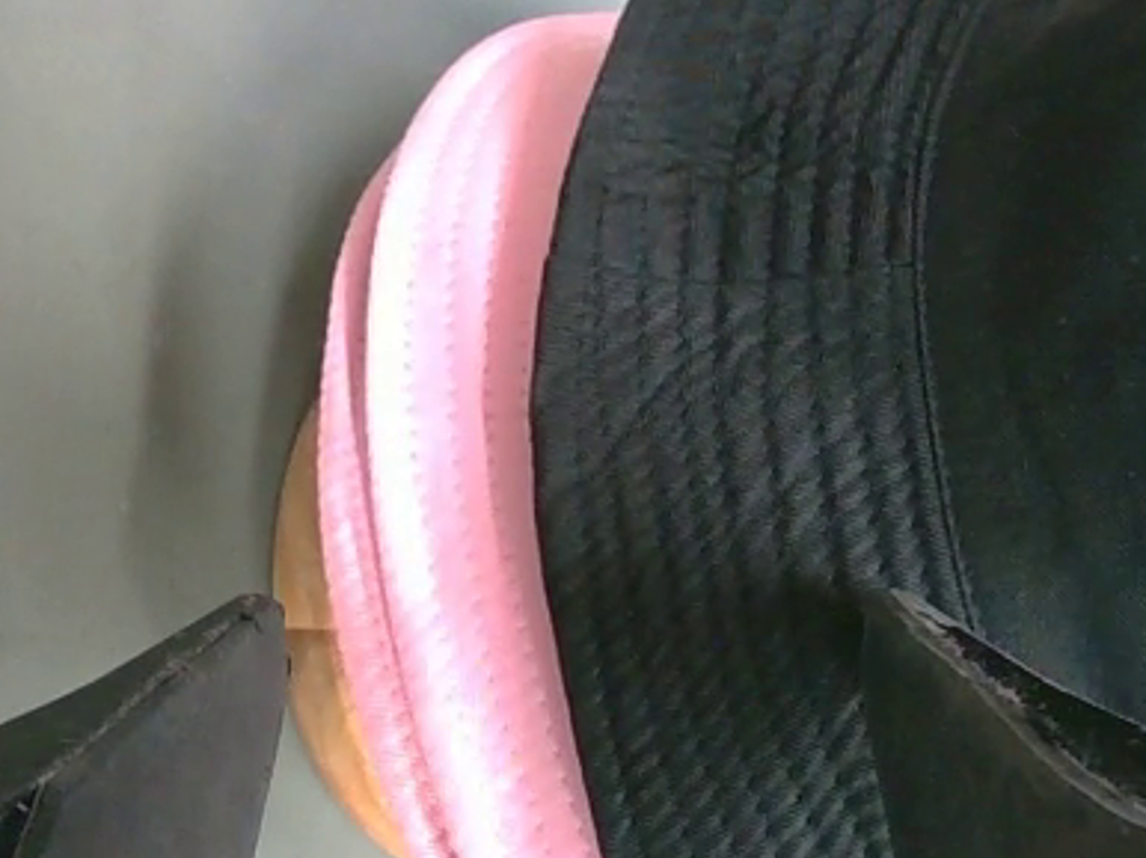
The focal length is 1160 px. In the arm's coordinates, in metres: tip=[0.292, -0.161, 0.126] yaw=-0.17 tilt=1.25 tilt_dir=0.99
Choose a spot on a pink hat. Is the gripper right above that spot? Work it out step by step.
Pink hat: pixel (443, 630)
Where the gripper would land: (454, 626)
Error right in the image ≈ 0.000 m
Error up in the image ≈ -0.001 m
Image right, in the arm's axes = (cos(yaw), sin(yaw)) = (cos(-0.17), sin(-0.17)) = (0.986, -0.169)
Image up, in the arm's axes = (-sin(yaw), cos(yaw)) = (0.169, 0.986)
Move = error right × image right + error up × image up = 0.000 × (0.986, -0.169) + (-0.001) × (0.169, 0.986) = (0.000, -0.001) m
Goal = tip + move = (0.292, -0.161) + (0.000, -0.001) = (0.292, -0.162) m
Length of the move = √(0.000² + (-0.001)²) = 0.001 m
Lined up (within 0.02 m)? 0.001 < 0.02, so yes
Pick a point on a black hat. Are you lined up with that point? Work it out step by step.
Black hat: pixel (1025, 262)
Where the gripper would land: (454, 626)
Error right in the image ≈ 0.043 m
Error up in the image ≈ 0.048 m
Image right, in the arm's axes = (cos(yaw), sin(yaw)) = (cos(-0.17), sin(-0.17)) = (0.986, -0.169)
Image up, in the arm's axes = (-sin(yaw), cos(yaw)) = (0.169, 0.986)
Move = error right × image right + error up × image up = 0.043 × (0.986, -0.169) + 0.048 × (0.169, 0.986) = (0.051, 0.040) m
Goal = tip + move = (0.292, -0.161) + (0.051, 0.040) = (0.343, -0.121) m
Length of the move = √(0.051² + 0.040²) = 0.065 m
Lined up (within 0.02 m)? 0.065 ≥ 0.02, so no
